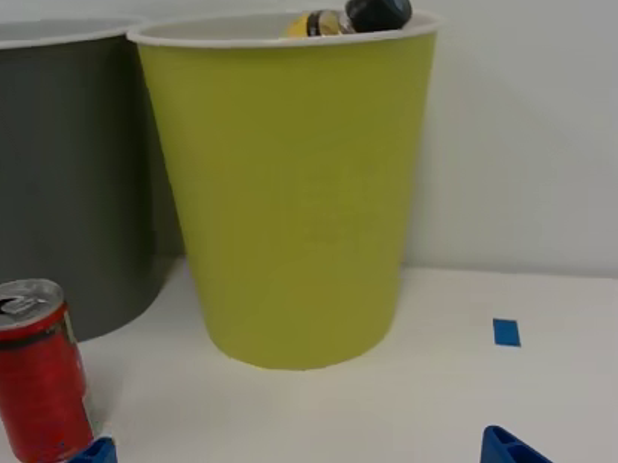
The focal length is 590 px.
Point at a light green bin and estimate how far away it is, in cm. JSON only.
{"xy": [295, 189], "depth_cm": 35.2}
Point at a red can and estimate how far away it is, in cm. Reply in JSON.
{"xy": [32, 369], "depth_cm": 31.8}
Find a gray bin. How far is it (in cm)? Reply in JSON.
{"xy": [37, 174], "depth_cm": 39.2}
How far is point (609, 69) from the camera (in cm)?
45.7
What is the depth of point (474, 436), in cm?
36.8
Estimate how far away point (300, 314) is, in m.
0.41
